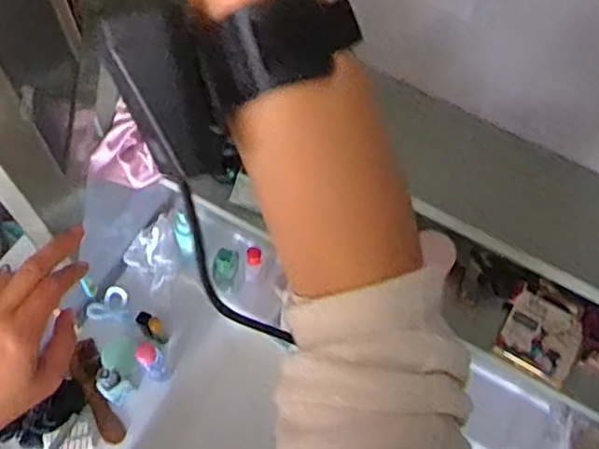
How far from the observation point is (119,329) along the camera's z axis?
96.9 cm

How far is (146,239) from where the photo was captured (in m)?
1.012

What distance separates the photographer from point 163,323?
3.185ft

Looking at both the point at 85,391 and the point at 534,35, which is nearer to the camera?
the point at 534,35

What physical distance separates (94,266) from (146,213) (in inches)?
4.78

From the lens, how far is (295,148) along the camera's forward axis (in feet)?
0.835

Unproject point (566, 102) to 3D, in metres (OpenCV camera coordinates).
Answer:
(0.222, -0.101, 0.512)

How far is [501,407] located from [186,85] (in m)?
0.845

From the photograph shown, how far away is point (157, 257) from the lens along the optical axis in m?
1.004

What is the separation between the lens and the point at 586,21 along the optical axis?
1.422 ft

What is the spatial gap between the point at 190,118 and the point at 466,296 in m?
0.497

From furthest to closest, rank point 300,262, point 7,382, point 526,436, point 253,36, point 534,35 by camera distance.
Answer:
point 526,436 → point 534,35 → point 7,382 → point 300,262 → point 253,36

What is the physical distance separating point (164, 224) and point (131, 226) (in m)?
0.054

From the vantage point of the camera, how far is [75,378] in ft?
3.081

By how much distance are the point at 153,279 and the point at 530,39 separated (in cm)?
70.8

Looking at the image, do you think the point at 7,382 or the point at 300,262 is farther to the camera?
the point at 7,382

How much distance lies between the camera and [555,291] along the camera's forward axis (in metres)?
0.645

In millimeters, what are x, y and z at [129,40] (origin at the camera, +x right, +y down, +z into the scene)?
(-64, -69, 232)

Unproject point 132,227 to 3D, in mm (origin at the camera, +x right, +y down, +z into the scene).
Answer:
(-274, 5, 1007)

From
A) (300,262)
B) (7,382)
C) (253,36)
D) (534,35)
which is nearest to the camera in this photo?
(253,36)

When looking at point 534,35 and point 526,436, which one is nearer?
point 534,35

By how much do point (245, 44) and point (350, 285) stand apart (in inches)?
4.17

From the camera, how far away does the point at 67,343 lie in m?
0.456
